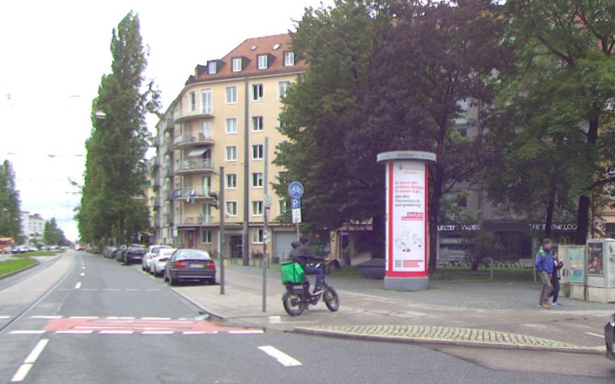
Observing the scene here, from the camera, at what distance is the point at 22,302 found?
51.1 feet

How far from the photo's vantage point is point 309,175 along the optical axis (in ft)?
86.5

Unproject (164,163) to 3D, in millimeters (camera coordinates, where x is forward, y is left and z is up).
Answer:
(81448, 18460, 3463)

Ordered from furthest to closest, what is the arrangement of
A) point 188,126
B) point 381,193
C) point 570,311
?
point 188,126 > point 381,193 > point 570,311

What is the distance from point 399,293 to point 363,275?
6979 millimetres

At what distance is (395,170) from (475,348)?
1054 cm

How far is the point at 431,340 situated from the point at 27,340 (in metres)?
6.20

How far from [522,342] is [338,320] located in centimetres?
414

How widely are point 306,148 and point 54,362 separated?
65.2ft

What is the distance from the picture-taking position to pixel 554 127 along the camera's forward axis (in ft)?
66.0

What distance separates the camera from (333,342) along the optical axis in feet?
30.0

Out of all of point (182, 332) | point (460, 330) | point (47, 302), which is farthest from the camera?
point (47, 302)

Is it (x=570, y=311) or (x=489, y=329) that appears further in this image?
(x=570, y=311)

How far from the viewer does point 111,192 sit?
67342mm

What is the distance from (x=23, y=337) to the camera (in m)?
9.78

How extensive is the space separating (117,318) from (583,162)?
54.7 ft

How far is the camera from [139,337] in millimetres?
9864

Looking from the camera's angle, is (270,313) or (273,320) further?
(270,313)

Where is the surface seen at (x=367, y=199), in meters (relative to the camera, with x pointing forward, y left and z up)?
(24.97, -2.56, -0.28)

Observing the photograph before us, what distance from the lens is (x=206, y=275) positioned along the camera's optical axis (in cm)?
2320

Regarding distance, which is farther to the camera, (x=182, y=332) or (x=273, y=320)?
(x=273, y=320)

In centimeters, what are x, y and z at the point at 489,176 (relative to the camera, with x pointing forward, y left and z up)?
(2857, -901, 77)

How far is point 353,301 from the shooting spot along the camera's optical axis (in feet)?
50.7
